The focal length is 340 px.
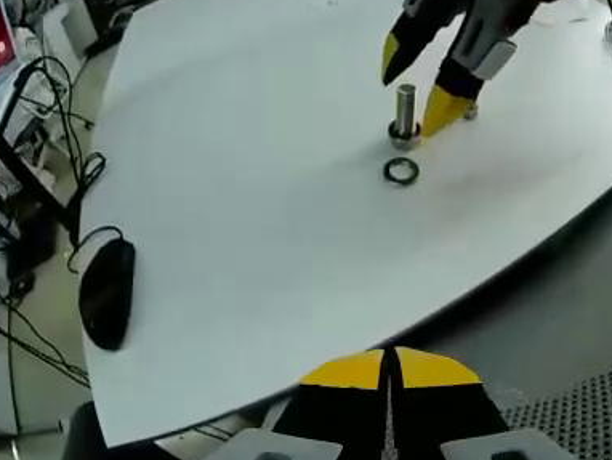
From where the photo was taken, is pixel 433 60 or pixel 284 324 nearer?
pixel 284 324

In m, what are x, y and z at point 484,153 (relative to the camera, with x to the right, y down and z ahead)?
(0.183, -0.079, 0.308)

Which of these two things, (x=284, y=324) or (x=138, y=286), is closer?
(x=284, y=324)

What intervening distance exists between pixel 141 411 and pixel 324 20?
24.64 inches

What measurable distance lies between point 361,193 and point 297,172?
71 millimetres

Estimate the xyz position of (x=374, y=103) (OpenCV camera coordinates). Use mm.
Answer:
(77, -150, 375)

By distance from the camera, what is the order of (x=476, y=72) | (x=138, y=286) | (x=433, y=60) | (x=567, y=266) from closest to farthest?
(x=476, y=72) → (x=567, y=266) → (x=138, y=286) → (x=433, y=60)

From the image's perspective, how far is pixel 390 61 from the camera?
0.819 ft

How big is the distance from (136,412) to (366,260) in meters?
0.25

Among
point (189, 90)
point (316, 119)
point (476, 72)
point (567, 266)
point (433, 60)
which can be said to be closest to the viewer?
point (476, 72)

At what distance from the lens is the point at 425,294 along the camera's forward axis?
9.85 inches

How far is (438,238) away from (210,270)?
0.669 feet

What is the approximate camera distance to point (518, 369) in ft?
0.66

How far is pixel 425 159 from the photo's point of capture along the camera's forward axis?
0.32m

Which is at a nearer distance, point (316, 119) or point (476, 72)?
point (476, 72)

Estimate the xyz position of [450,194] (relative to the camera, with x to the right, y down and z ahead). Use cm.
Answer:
(13.3, -3.2, 29.1)

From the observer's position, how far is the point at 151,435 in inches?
9.13

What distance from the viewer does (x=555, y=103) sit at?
1.077 ft

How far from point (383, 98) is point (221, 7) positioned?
0.56m

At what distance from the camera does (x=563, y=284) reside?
0.736 ft

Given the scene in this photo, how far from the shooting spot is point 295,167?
1.128ft

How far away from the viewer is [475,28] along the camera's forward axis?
0.530 ft

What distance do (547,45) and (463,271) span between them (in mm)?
466
